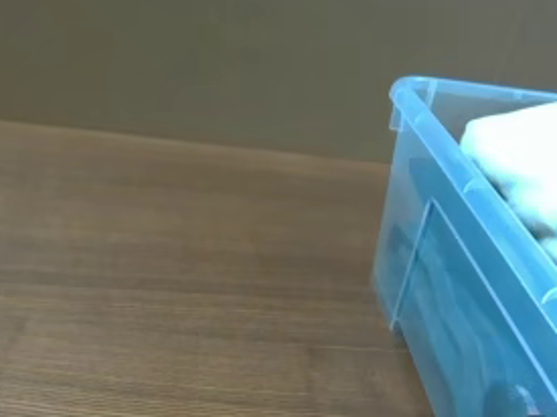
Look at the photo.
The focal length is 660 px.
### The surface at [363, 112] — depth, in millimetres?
approx. 619 millimetres

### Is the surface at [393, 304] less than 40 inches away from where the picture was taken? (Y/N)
Y

